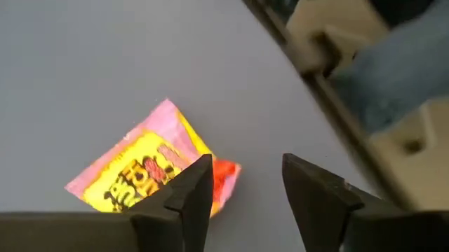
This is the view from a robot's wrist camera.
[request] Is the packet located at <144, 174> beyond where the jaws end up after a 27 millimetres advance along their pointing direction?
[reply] No
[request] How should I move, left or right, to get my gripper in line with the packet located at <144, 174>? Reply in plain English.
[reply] To bring the tool in line with the packet located at <144, 174>, nudge it left.
